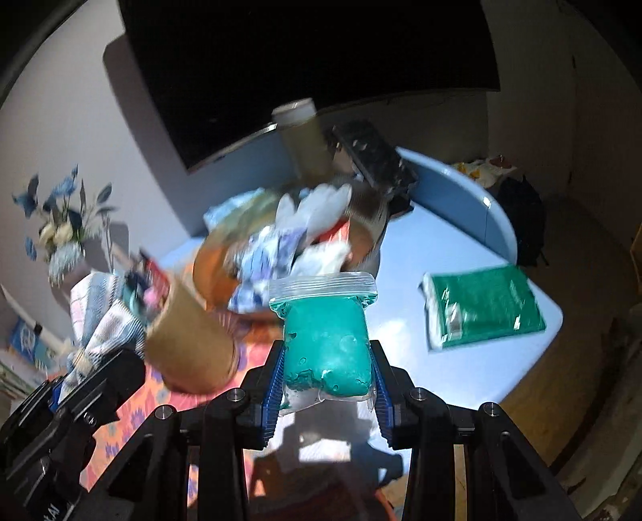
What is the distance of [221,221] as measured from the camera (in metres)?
0.367

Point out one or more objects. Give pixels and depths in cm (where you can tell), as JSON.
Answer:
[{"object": "flat green packet", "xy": [484, 309], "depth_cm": 21.9}, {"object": "tan cylindrical cup", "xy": [189, 348], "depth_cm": 19.9}, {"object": "shallow bowl", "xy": [360, 255]}]

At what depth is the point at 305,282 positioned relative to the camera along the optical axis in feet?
0.414

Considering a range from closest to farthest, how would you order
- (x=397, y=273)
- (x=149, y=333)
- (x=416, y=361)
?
(x=149, y=333) < (x=416, y=361) < (x=397, y=273)

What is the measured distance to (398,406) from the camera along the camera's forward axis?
0.224 ft

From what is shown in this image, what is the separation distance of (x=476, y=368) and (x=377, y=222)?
0.208 metres

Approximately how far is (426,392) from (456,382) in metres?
0.159

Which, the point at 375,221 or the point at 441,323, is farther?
the point at 375,221

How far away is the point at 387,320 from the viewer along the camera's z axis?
260 mm

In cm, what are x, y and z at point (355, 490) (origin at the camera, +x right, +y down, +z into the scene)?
(2.5, 16.8, 14.9)

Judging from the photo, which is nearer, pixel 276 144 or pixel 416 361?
pixel 416 361

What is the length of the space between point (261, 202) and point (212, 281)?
0.174 m

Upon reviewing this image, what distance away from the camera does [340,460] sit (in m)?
0.169

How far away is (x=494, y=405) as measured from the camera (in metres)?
0.060

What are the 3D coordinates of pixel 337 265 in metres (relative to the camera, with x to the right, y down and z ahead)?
(0.015, -0.021, 0.281)

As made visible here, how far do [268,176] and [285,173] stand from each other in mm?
43

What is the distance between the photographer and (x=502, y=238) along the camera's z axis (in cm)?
25.1

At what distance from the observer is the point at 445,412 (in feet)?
0.203
